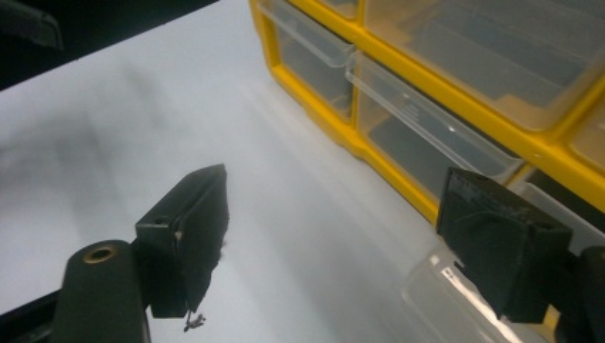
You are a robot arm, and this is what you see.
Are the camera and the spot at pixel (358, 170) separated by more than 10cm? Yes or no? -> yes
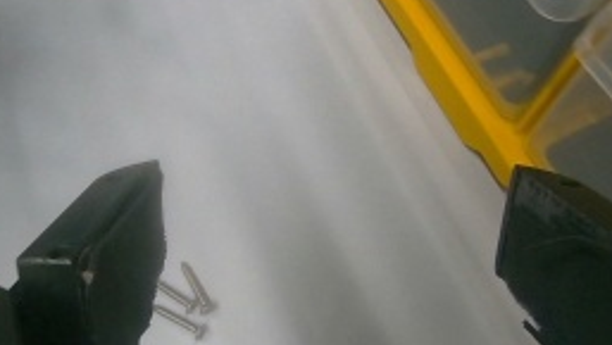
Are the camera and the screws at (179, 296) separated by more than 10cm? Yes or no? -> yes
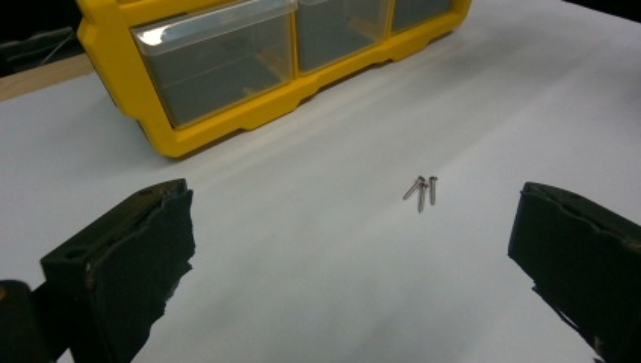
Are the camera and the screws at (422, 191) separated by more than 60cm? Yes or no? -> no
